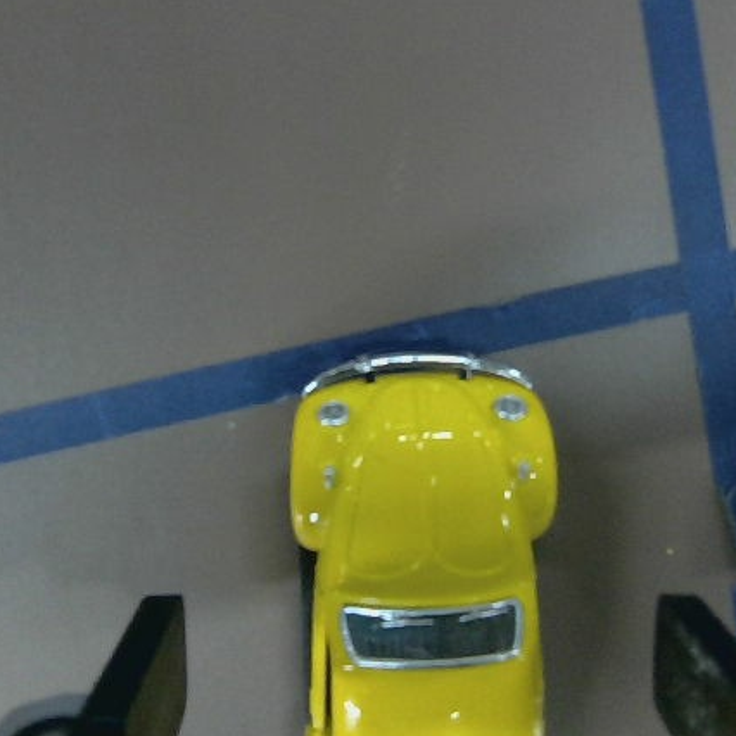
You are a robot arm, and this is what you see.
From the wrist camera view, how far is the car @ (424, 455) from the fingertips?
2 in
